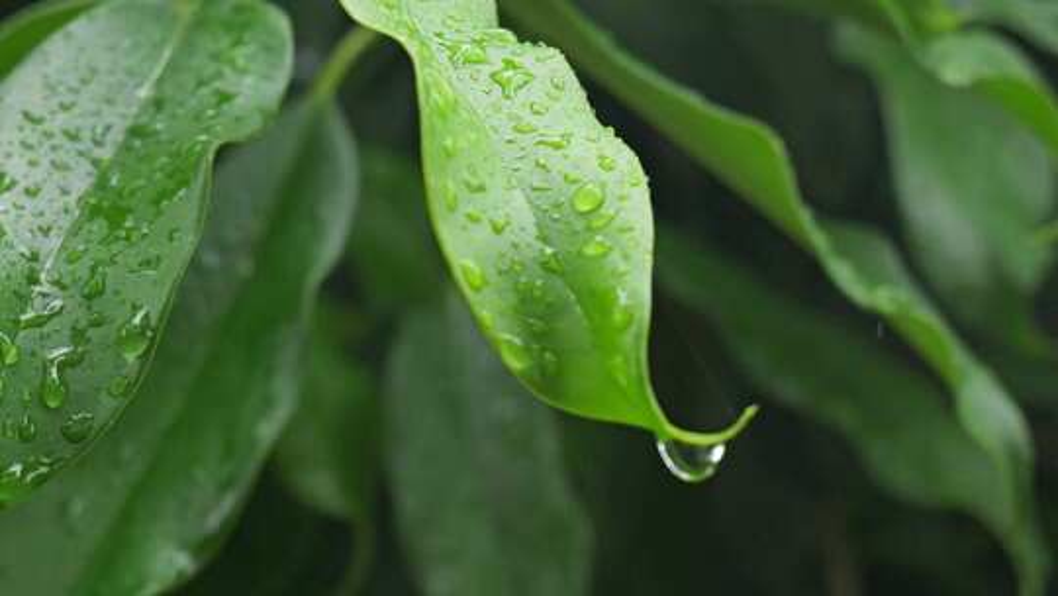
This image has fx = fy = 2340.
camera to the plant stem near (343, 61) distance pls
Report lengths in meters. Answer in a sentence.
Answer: The estimated depth of the plant stem near (343, 61) from the camera is 0.22 meters.
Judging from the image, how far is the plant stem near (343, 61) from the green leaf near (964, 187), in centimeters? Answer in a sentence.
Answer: distance from the plant stem near (343, 61) to the green leaf near (964, 187) is roughly 7 centimeters
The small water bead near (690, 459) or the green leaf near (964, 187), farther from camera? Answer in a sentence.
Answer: Of the small water bead near (690, 459) and the green leaf near (964, 187), the one sitting further away is the green leaf.
